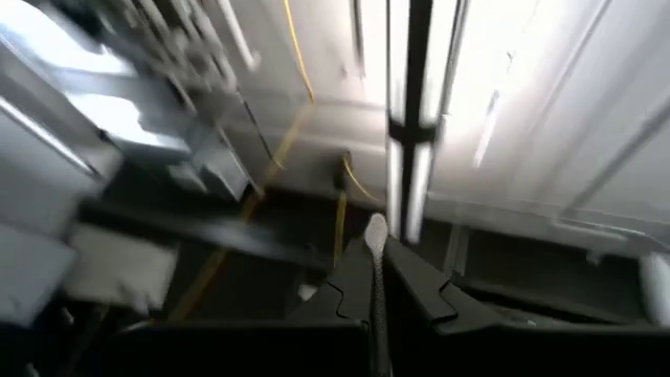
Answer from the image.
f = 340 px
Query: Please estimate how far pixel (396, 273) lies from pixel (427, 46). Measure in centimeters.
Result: Around 139.8cm, point to point.
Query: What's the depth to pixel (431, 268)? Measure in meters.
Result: Maybe 0.077m.
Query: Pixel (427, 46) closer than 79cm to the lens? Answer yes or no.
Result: No
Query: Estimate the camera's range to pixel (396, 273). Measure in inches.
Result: Approximately 3.1in.
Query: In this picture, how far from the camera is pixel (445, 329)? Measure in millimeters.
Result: Approximately 54mm.
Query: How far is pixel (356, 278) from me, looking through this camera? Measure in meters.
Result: Somewhere near 0.073m.
